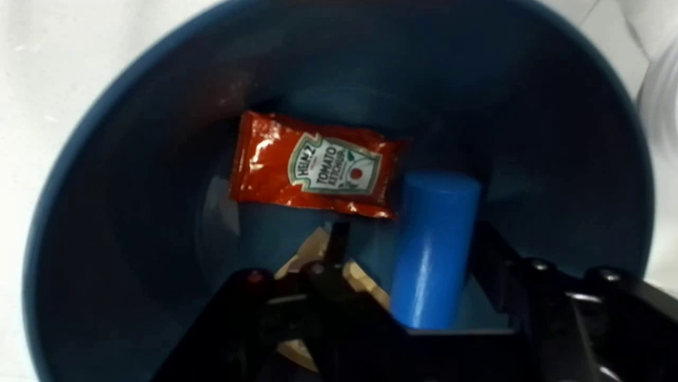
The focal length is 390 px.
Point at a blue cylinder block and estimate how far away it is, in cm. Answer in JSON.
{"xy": [431, 249], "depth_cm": 14.9}
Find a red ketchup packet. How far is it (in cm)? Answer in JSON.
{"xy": [318, 164], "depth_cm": 14.3}
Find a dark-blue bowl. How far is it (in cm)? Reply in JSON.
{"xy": [114, 101], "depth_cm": 7.5}
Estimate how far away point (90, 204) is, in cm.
9.1
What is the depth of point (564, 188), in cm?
13.7
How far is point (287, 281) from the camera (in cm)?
12.2
